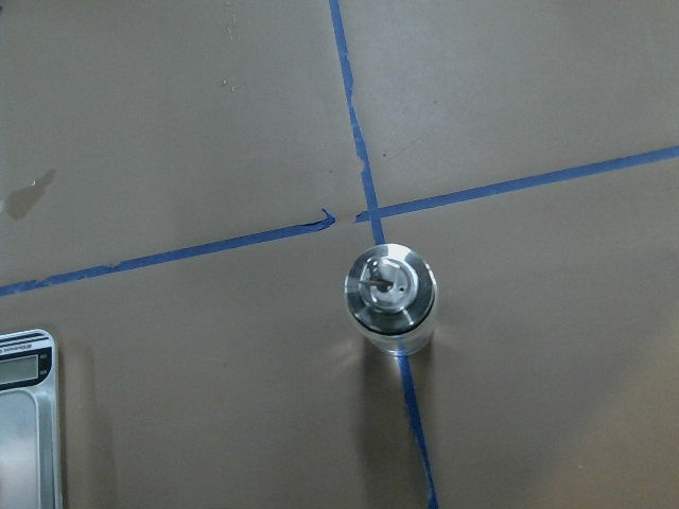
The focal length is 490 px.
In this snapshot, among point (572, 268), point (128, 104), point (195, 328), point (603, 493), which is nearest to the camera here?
point (603, 493)

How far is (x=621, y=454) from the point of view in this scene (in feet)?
1.271

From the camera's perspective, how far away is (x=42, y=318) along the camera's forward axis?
1.565 ft

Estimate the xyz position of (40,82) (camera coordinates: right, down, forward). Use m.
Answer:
(-0.338, -0.193, 0.551)

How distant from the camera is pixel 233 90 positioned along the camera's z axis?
51.8 centimetres

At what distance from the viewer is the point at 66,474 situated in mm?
435

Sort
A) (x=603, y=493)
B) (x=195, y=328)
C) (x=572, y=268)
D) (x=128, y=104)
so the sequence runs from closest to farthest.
1. (x=603, y=493)
2. (x=572, y=268)
3. (x=195, y=328)
4. (x=128, y=104)

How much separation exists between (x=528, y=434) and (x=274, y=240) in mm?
279

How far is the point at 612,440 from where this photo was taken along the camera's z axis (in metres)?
0.391

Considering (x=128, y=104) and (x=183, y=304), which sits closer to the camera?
(x=183, y=304)

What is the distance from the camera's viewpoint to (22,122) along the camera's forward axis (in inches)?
21.29

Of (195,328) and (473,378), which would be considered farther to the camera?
(195,328)

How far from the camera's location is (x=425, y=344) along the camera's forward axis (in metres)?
0.423

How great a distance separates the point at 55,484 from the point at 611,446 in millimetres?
469

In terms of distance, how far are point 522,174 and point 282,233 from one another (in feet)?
0.759

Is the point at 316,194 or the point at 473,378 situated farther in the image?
the point at 316,194

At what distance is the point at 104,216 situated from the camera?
49.9cm

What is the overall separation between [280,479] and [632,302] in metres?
0.333

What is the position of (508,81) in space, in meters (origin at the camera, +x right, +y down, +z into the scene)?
(0.165, -0.169, 0.481)

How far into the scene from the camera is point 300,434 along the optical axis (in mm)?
421

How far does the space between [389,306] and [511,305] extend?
191 millimetres

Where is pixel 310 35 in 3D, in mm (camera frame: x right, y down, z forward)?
(-32, -232, 523)

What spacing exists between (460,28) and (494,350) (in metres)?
0.325
